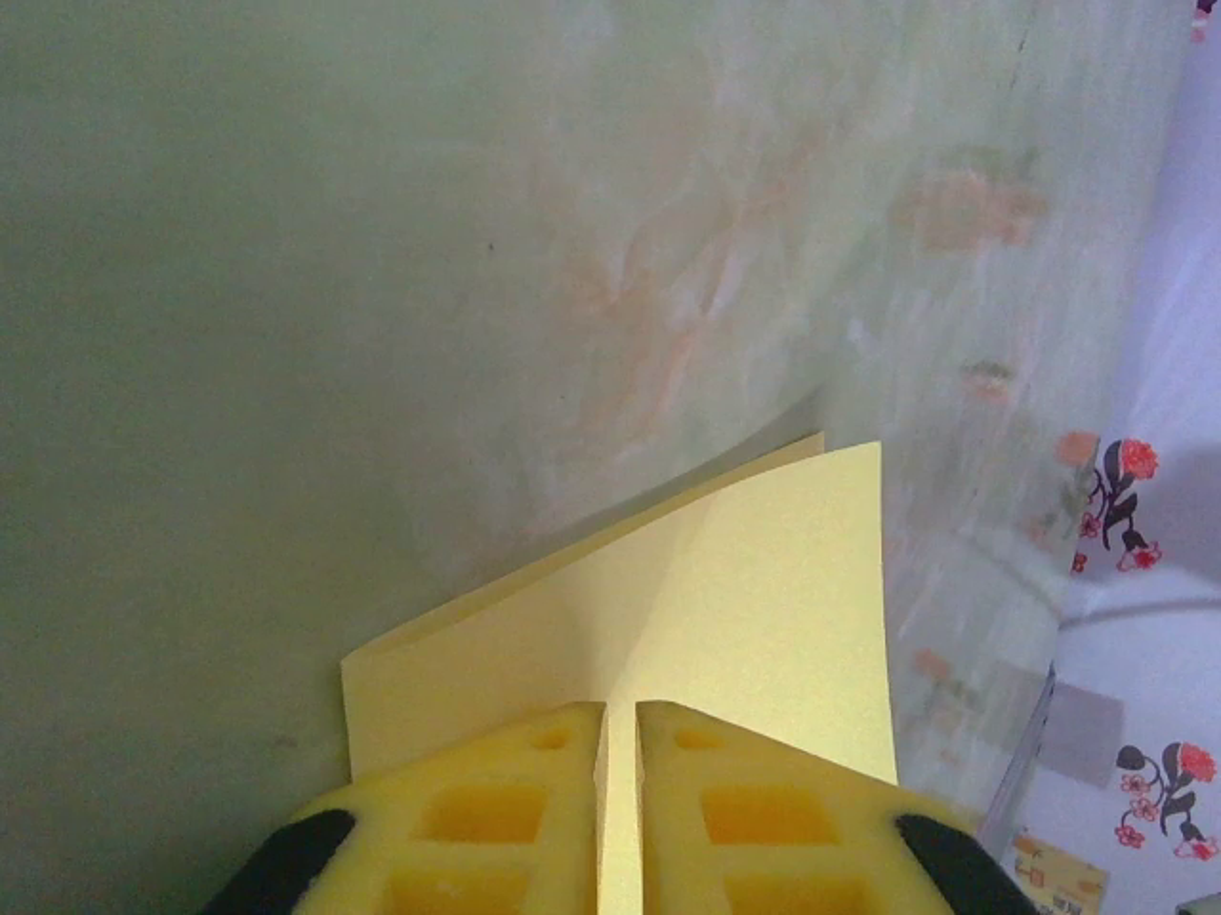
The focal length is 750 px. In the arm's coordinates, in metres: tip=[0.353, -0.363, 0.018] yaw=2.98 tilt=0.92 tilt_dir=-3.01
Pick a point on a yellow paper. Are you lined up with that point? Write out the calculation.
Yellow paper: at (731, 601)
Spot straight below the gripper: (595, 680)
Gap right in the picture ≈ 0.032 m
Gap up in the picture ≈ -0.001 m
Picture right, in the arm's axes = (cos(yaw), sin(yaw)) = (cos(2.98), sin(2.98)) = (-0.987, 0.161)
Picture up, in the arm's axes = (-sin(yaw), cos(yaw)) = (-0.161, -0.987)
Move = gap right × picture right + gap up × picture up = 0.032 × (-0.987, 0.161) + (-0.001) × (-0.161, -0.987) = (-0.031, 0.006) m
Goal = tip + move = (0.353, -0.363) + (-0.031, 0.006) = (0.322, -0.357) m
Distance to move = √((-0.031)² + 0.006²) = 0.032 m
Lined up (within 0.02 m)? 0.032 ≥ 0.02, so no
